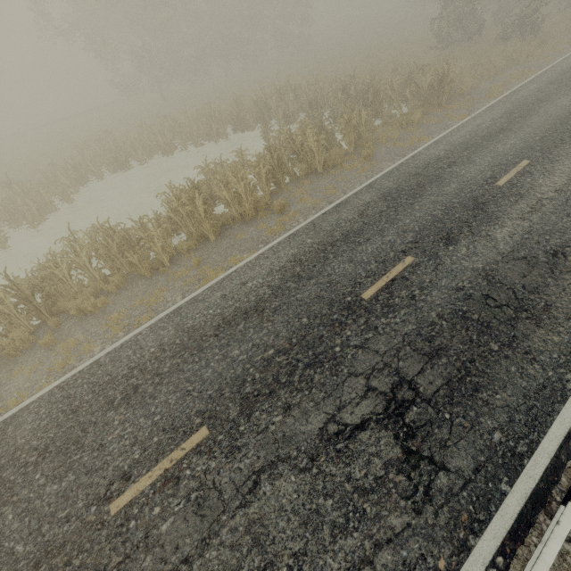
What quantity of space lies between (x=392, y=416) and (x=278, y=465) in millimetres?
1951

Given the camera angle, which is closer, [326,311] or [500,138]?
[326,311]

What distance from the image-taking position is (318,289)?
6.89m

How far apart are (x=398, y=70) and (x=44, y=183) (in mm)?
22692

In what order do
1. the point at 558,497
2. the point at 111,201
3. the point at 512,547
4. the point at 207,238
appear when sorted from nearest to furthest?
the point at 512,547, the point at 558,497, the point at 207,238, the point at 111,201

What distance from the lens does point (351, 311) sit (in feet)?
20.3

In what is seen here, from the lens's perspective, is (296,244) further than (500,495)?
Yes

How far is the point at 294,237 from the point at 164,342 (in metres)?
4.69

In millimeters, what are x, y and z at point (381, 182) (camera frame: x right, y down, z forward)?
(3383, -3635, 10070)

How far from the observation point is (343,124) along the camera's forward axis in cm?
1213

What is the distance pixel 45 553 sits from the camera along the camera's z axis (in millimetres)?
4219

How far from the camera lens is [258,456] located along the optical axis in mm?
4562

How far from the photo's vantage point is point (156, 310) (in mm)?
8016

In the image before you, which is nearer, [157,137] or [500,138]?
[500,138]

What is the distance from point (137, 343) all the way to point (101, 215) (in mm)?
12379

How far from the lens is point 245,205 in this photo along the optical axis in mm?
10422

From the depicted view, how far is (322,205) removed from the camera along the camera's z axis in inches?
399

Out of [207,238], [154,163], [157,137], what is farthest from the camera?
[154,163]

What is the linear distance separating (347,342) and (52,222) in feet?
60.9

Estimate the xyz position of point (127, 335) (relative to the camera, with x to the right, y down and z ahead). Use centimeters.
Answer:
(-409, 128, 738)
